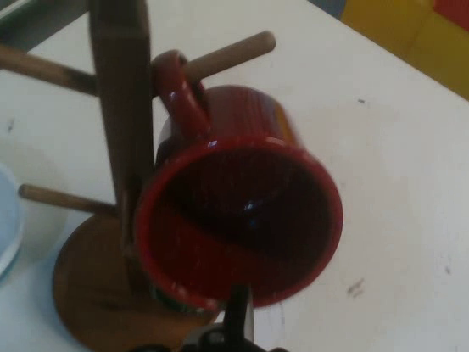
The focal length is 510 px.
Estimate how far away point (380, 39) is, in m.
1.015
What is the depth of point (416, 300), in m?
0.513
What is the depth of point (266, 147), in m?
0.246
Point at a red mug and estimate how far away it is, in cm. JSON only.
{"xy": [240, 207], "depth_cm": 33.7}
